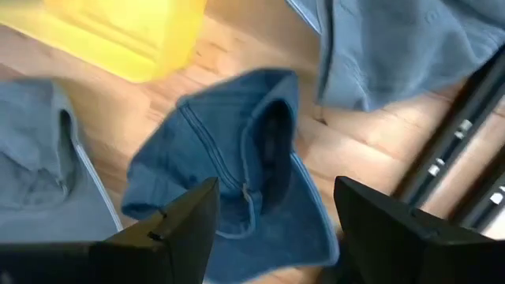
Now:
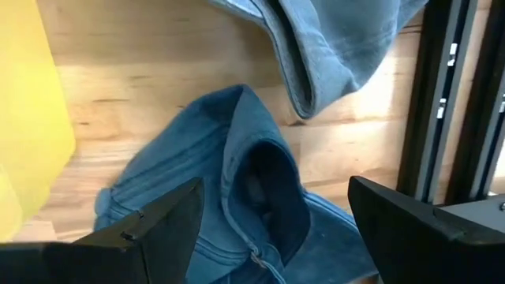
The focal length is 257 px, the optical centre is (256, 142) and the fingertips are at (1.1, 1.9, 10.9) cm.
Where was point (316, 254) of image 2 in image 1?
[285, 219]
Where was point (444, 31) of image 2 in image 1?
[461, 108]
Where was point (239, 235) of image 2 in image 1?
[243, 168]
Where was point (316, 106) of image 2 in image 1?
[325, 99]
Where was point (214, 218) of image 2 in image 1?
[233, 145]
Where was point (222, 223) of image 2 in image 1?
[237, 152]
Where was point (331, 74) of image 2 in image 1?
[347, 87]
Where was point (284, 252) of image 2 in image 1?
[265, 203]
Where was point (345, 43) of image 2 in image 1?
[374, 78]
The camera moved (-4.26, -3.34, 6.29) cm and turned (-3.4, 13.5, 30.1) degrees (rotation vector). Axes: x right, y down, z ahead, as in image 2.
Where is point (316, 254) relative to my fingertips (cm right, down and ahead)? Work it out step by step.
Same point in image 1: (285, 219)
Lens distortion: small
Corrected for the turn = (285, 219) rotated by (3.4, -13.5, -30.1) degrees = (257, 193)
Shift in y = 193 - 254 = -61 px
Pixels from centre = 193 - 142 = 51 px
Depth = (focal length * move down - pixels from centre * move ahead) / shift = (257 * (-3.34) - 51 * 6.29) / (-61) = (-858.38 - 320.79) / (-61) = -1179.17 / (-61) = 19.3 cm
Right of the camera = (x - centre x) * depth / focal length = (316 - 256) * 19.3 / 257 = 4.5 cm
Down from the camera = (y - centre y) * depth / focal length = (254 - 142) * 19.3 / 257 = 8.4 cm
Offset = (right, down, depth) - fingertips = (4.5, 8.4, 19.3) - (1.1, 1.9, 10.9) = (3.4, 6.5, 8.4) cm
Is that point where the fingertips would close? no
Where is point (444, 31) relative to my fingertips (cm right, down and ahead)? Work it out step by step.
Same point in image 1: (461, 108)
Lens distortion: small
Corrected for the turn = (461, 108) rotated by (3.4, -13.5, -30.1) degrees = (340, 25)
Shift in x = 340 - 444 = -104 px
Pixels from centre = 340 - 256 = 84 px
Depth = (focal length * move right - pixels from centre * move ahead) / shift = (257 * (-4.26) - 84 * 6.29) / (-104) = (-1094.82 - 528.36) / (-104) = -1623.18 / (-104) = 15.6 cm
Right of the camera: about 11.6 cm
Down from the camera: about -6.8 cm
Offset = (right, down, depth) - fingertips = (11.6, -6.8, 15.6) - (1.1, 1.9, 10.9) = (10.5, -8.7, 4.7) cm
Is that point where the fingertips would close? no
